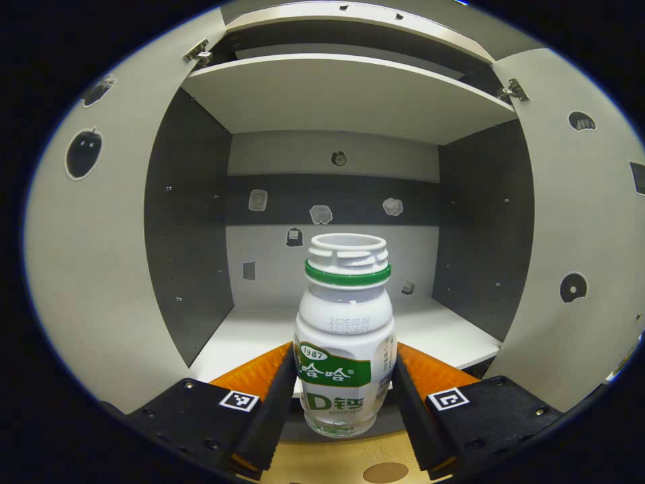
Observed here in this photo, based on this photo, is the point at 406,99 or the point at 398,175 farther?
the point at 398,175

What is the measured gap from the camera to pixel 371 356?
0.271ft

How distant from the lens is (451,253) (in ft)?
1.377

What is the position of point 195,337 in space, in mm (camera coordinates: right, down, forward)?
(-198, 161, 257)

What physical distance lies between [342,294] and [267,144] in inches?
17.46

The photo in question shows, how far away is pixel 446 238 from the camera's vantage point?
442mm

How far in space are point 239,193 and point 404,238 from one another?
0.381 m

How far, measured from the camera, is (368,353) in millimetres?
82

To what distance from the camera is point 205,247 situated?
0.335 m

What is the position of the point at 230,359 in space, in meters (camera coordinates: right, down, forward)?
(-0.143, 0.197, 0.255)

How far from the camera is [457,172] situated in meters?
0.382

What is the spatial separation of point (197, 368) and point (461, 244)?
54.2cm

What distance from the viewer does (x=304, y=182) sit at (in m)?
0.431

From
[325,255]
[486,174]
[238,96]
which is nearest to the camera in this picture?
[325,255]

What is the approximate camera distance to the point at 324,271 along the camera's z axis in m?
0.086

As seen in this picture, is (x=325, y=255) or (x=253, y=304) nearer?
(x=325, y=255)

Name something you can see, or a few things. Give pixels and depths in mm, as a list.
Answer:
- white plastic bottle (345, 336): 82 mm

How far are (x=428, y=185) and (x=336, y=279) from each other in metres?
0.474
